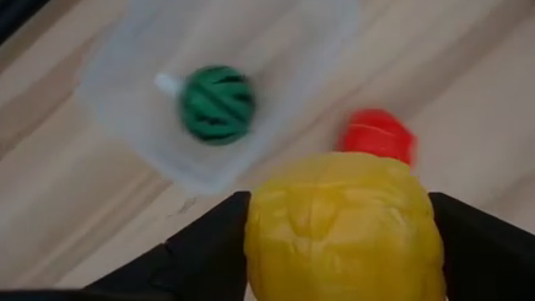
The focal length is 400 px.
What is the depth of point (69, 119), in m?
0.327
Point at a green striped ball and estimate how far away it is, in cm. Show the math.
Position in the image: (215, 105)
Endpoints: (211, 67), (223, 144)
Size in pixels = sqrt((223 - 211)**2 + (144 - 67)**2) = 78 px
Physical size ~ 5.7 cm
Depth = focal length * physical size / size in pixels = 400 * 5.7 / 78 = 29.2 cm
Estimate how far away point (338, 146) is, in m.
0.345
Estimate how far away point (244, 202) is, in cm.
9.7
